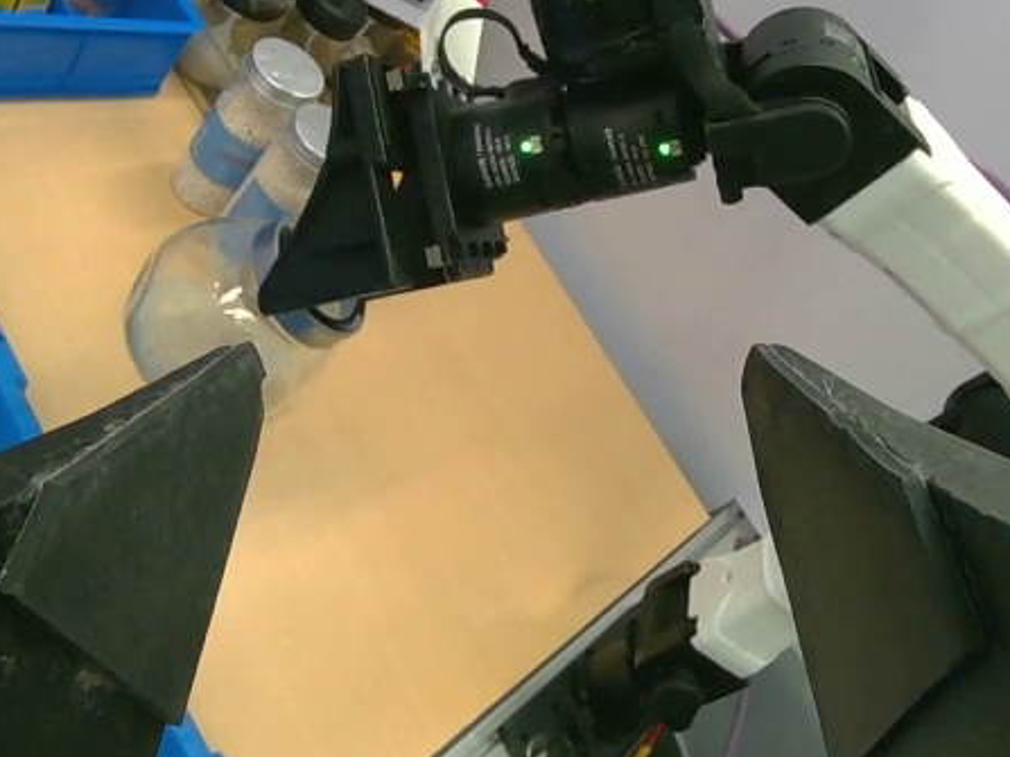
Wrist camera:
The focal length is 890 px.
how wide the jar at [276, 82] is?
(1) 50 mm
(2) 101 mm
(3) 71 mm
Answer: 1
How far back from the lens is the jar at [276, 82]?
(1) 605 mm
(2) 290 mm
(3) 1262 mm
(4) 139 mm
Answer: 1
